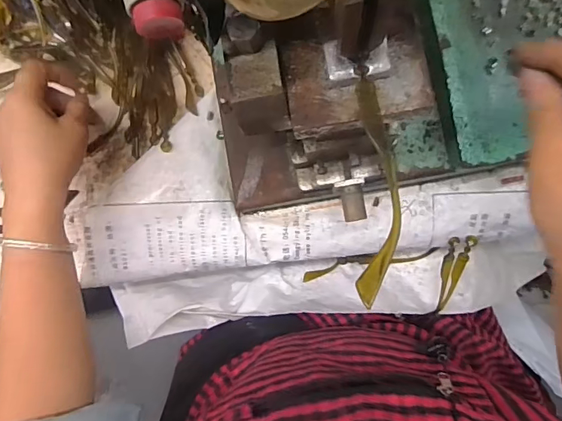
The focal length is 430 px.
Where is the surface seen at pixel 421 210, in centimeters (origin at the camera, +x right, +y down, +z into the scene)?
(14.1, 0.0, 43.4)

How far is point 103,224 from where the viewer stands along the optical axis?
43.8 centimetres

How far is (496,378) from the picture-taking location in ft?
1.644

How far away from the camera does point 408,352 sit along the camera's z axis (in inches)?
14.37

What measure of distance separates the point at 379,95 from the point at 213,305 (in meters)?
0.336

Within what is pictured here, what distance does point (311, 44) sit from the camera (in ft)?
0.835

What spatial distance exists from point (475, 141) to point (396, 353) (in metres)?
0.190

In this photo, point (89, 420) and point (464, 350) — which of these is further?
point (464, 350)

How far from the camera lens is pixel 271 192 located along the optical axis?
1.331 ft

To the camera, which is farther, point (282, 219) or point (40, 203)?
point (282, 219)

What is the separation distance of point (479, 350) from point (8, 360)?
0.468m

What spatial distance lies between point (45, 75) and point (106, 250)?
174 mm

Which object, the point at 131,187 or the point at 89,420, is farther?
the point at 131,187

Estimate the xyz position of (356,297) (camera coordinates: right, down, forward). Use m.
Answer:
(0.090, 0.104, 0.518)

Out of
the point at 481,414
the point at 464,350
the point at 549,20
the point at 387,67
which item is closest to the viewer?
the point at 387,67

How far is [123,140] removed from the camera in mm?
468

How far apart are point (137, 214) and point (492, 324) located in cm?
46.8

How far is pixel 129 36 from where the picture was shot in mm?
458

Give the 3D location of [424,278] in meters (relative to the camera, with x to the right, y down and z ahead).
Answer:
(0.179, 0.085, 0.540)

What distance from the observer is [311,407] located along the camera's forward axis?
0.937 feet

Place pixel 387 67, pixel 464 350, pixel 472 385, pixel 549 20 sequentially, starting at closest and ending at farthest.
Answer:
pixel 387 67 → pixel 472 385 → pixel 549 20 → pixel 464 350

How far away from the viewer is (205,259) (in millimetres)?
439

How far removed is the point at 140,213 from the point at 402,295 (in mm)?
328
